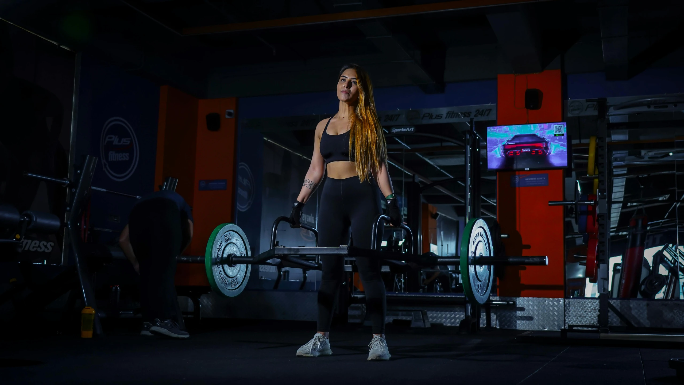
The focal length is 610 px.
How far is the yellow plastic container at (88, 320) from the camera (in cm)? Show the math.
Opposite edges: (88, 306), (87, 338)
True span ≈ 21.6 cm
Apparent span = √((88 − 87)² + (338 − 306)²) = 32 px
Distance from the camera = focal length × true span / apparent span = 610 × 21.6 / 32 = 411.8 cm
